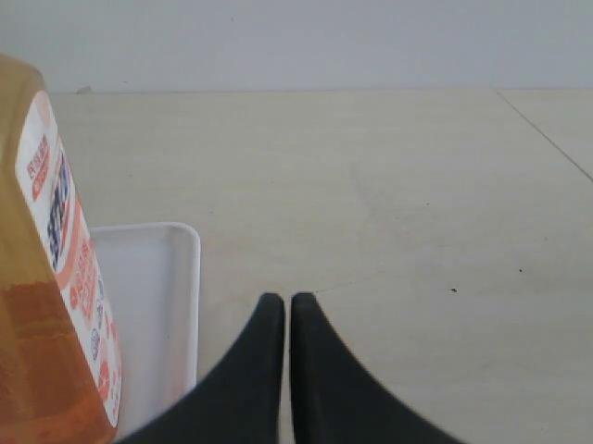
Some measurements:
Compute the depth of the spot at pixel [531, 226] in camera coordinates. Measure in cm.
About 42.8 centimeters from the camera.
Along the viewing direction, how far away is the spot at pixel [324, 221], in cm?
Its depth is about 42.7 centimeters.
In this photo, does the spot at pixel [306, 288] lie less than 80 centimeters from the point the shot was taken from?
Yes.
